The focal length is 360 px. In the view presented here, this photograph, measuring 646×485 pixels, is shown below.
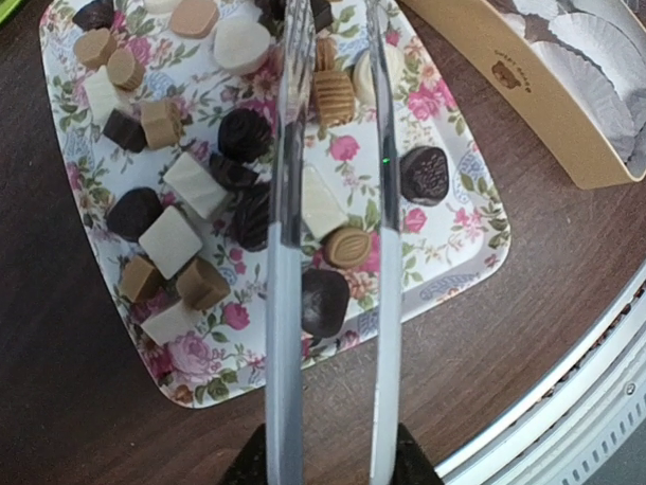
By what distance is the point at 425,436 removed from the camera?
0.632 ft

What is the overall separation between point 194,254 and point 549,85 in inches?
8.05

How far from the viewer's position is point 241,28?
16.7cm

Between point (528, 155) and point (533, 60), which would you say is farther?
point (528, 155)

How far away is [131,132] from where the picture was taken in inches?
6.47

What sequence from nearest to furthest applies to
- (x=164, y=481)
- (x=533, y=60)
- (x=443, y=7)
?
(x=533, y=60) → (x=443, y=7) → (x=164, y=481)

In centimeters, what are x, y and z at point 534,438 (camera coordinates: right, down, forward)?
(14.9, 13.7, 19.4)

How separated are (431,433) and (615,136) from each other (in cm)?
23.2

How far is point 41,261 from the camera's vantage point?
185 mm

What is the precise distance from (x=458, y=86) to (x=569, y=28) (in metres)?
0.115

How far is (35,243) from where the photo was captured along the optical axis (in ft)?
0.607

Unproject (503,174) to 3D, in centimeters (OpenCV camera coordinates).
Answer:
(10.8, -4.2, 19.3)

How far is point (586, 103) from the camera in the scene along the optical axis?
0.607 feet

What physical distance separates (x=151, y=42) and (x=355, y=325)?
0.687ft

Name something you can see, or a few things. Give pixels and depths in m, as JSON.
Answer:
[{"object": "flowered tray", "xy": [461, 219], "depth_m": 0.189}, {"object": "chocolate", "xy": [244, 132], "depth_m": 0.167}, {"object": "table", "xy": [42, 341], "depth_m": 0.185}]

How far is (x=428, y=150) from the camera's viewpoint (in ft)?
0.569

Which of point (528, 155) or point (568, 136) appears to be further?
point (528, 155)

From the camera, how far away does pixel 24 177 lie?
184 mm
